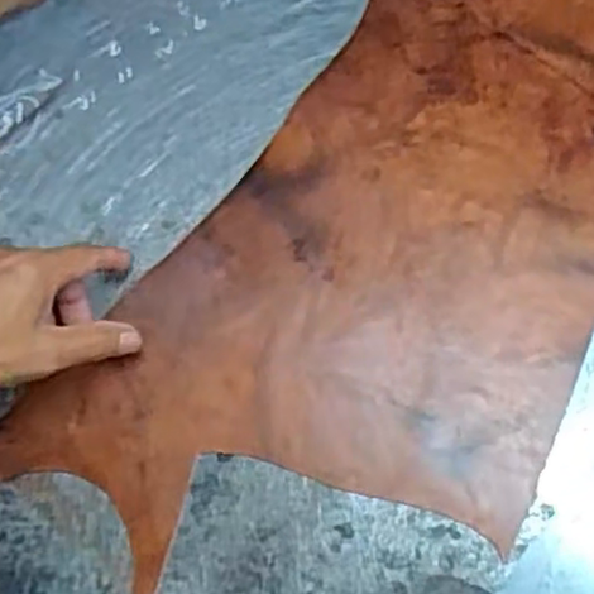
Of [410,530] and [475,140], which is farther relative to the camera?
[475,140]

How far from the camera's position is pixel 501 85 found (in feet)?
1.902

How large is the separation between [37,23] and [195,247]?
21.6 cm

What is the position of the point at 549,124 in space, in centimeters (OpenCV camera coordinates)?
(16.9, -11.6, 56.0)

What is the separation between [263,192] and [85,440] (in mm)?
184

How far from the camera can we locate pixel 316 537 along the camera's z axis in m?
0.487

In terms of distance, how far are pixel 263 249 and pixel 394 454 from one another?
0.503 feet

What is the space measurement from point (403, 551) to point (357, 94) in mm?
302

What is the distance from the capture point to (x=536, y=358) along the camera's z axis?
0.505m

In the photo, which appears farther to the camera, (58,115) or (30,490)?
(58,115)

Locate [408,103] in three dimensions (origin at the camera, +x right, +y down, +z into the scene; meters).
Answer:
(0.077, -0.132, 0.581)

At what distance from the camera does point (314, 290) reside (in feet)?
1.780

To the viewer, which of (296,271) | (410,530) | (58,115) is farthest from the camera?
(58,115)

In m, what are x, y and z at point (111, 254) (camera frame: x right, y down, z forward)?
(-0.106, -0.025, 0.537)

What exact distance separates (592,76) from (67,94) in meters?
0.358

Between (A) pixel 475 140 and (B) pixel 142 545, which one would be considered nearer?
(B) pixel 142 545

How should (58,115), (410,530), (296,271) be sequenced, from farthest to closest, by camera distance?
(58,115) > (296,271) > (410,530)

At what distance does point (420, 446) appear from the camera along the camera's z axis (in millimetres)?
496

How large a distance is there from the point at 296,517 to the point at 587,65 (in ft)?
1.166

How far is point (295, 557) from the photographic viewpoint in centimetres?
48.5

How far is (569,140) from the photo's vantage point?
1.809 feet

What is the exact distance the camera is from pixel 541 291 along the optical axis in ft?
1.693

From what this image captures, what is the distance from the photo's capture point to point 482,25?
60.1cm
